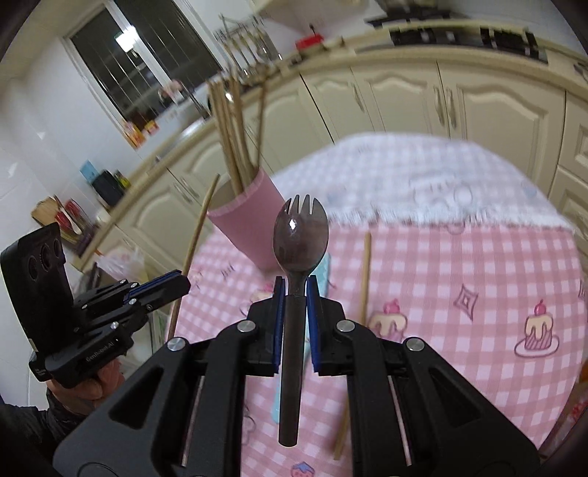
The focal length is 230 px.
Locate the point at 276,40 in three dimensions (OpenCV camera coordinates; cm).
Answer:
(-15.3, -145.4, 132.9)

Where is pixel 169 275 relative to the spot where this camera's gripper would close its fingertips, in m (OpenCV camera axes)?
(-0.105, 0.004, 0.033)

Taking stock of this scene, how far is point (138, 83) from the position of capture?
3.628ft

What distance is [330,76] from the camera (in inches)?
34.85

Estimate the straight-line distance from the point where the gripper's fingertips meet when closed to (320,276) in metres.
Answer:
0.116

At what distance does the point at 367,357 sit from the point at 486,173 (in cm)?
28.7

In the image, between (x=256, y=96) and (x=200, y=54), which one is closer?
(x=256, y=96)

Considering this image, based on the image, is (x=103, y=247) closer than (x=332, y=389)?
No

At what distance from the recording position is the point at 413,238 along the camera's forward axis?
0.715 feet

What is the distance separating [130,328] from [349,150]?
39.1 centimetres

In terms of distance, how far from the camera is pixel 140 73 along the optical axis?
107.1 centimetres

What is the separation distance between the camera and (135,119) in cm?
122.4

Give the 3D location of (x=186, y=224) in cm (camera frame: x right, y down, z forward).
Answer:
(-59.8, -0.7, 114.1)

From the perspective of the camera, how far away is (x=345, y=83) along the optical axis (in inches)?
33.58

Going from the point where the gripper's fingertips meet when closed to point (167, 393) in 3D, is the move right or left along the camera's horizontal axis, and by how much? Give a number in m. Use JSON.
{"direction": "left", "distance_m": 0.037}

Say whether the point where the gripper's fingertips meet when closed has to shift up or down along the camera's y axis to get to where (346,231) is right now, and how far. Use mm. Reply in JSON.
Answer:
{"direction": "up", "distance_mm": 30}

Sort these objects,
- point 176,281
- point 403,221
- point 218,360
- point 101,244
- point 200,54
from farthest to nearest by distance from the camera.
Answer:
point 200,54, point 101,244, point 403,221, point 176,281, point 218,360

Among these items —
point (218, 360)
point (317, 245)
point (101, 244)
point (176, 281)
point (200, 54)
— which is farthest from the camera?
point (200, 54)

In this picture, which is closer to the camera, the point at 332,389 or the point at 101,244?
the point at 332,389

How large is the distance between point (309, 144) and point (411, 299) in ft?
4.077

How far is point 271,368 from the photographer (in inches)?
2.47

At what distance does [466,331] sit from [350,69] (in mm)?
961

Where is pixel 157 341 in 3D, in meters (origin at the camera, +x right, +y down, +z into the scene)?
(-0.650, 0.546, 0.820)

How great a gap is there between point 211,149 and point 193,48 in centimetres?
101.0

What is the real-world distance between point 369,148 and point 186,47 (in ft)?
5.606

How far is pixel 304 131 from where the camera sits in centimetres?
123.5

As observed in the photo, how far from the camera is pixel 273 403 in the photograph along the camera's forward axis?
167mm
